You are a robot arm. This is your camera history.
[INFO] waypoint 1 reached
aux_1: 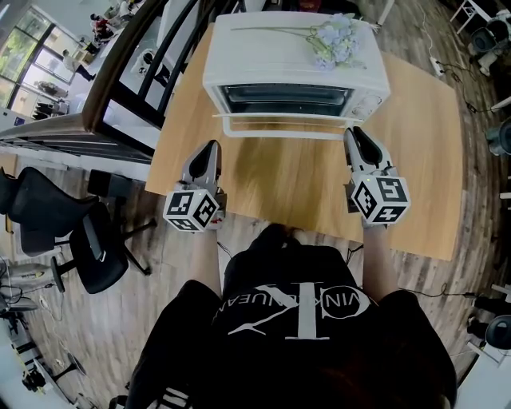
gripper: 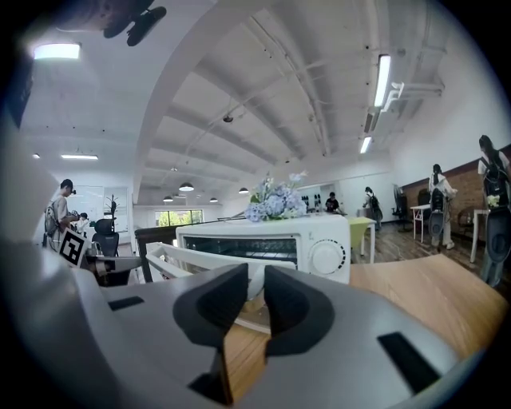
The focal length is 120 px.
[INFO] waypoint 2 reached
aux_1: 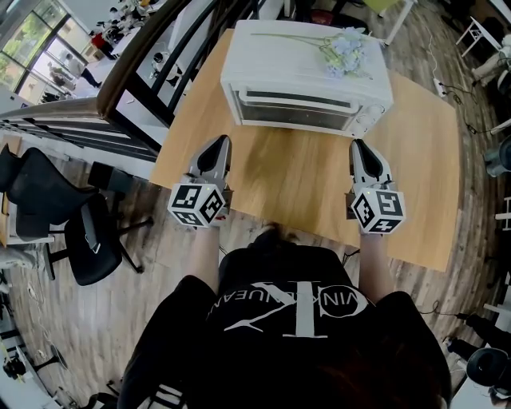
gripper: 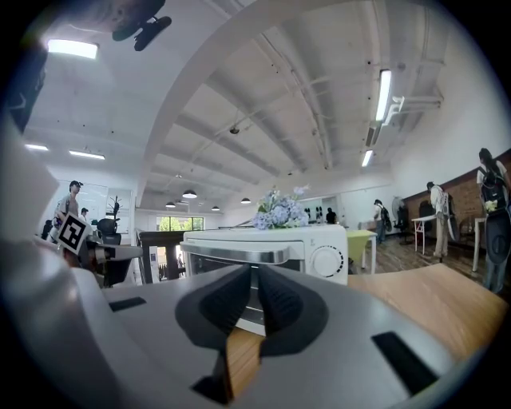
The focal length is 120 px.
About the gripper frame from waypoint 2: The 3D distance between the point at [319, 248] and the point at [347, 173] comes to 20.2 feet.
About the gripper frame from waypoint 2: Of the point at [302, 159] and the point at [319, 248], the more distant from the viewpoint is the point at [302, 159].
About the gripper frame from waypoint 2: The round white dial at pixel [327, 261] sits 0.5 feet from the camera.
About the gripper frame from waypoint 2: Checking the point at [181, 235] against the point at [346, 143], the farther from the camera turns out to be the point at [346, 143].
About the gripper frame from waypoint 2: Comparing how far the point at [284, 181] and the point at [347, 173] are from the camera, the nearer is the point at [347, 173].
